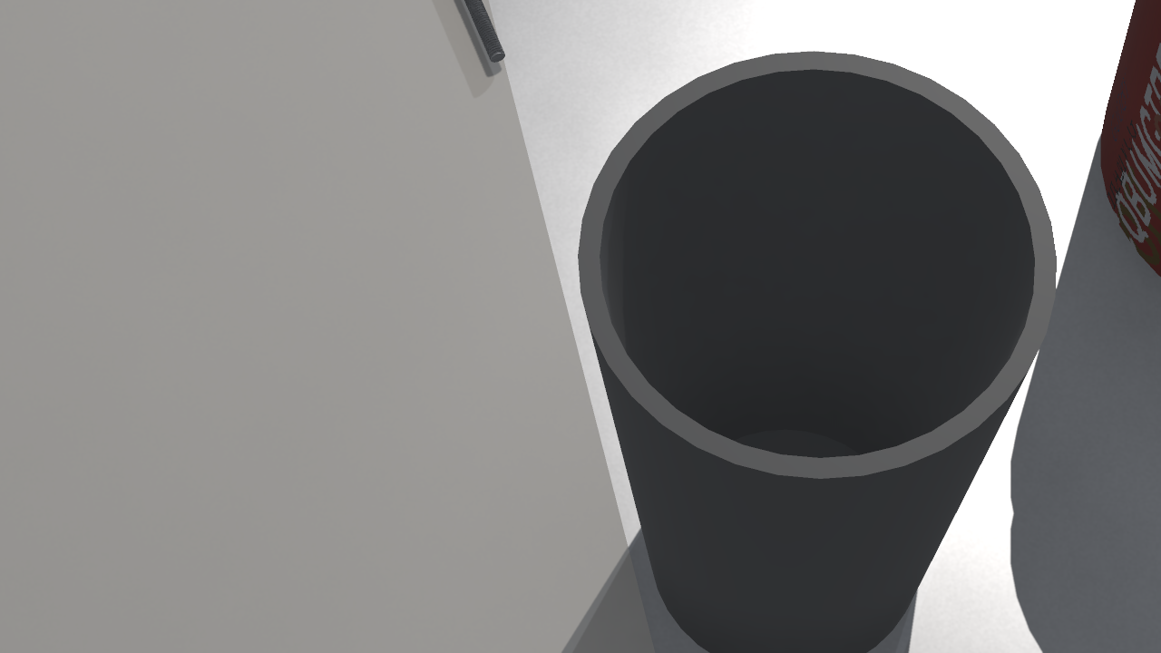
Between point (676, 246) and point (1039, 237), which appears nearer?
point (1039, 237)

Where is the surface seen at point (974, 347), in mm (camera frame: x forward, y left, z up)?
(461, -59, -3)

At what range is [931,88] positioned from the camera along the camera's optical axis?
43.4cm

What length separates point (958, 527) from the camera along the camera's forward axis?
0.522 meters

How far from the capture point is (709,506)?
434 mm

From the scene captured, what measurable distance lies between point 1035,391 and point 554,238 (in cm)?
8.9

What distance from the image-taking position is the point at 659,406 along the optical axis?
1.358 ft

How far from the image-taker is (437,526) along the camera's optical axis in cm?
52.4

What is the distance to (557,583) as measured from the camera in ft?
1.703

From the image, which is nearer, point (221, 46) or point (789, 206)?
point (789, 206)

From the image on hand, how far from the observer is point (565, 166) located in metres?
0.554

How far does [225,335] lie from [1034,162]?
0.483 feet

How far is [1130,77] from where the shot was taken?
0.512m

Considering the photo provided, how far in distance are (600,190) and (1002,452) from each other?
0.128m

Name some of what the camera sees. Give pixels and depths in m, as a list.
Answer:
- cup (809,335): 0.499 m

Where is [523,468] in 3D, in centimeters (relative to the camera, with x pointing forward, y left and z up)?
(52.8, 1.0, -2.4)

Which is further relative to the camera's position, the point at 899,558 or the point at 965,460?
the point at 899,558

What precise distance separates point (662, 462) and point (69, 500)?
139 millimetres
